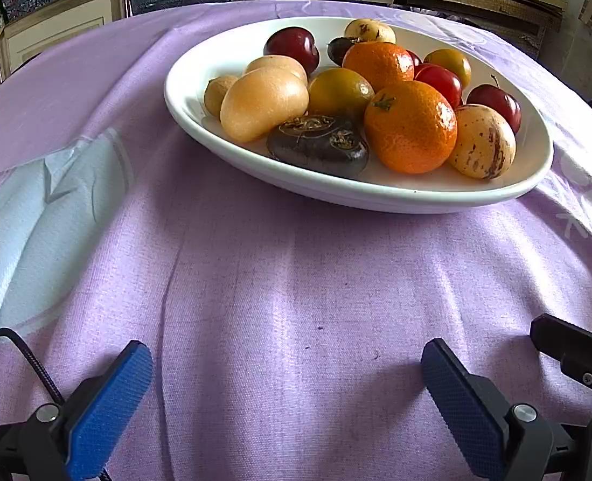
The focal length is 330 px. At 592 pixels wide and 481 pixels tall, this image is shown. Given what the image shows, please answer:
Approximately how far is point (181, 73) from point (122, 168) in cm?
7.3

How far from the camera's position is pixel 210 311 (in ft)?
0.407

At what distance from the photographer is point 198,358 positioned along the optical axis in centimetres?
11.2

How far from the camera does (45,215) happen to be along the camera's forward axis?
15.6cm

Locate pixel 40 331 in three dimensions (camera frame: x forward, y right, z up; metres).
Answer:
(0.112, -0.114, -0.040)

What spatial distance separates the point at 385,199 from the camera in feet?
0.391

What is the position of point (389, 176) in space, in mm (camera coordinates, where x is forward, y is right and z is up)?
(161, 47, 32)

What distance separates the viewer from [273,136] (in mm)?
151

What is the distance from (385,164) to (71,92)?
0.322 m

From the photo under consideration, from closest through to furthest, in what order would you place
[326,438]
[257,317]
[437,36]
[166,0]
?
[326,438] < [257,317] < [437,36] < [166,0]

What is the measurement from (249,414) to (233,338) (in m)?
0.029

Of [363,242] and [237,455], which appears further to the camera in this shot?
[363,242]

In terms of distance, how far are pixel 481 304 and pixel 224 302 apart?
4.35 inches

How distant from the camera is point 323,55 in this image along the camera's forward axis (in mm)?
261

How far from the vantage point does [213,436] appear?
9.5 centimetres

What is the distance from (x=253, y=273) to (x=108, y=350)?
0.223 feet

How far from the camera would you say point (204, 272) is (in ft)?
0.441

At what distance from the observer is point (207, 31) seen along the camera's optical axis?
0.355 meters

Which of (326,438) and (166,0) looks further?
(166,0)

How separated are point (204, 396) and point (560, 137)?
347 millimetres

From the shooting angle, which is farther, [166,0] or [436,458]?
[166,0]

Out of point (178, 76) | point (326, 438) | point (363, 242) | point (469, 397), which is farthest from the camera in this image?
point (178, 76)

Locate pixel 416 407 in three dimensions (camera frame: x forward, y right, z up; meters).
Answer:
(0.103, 0.044, -0.059)
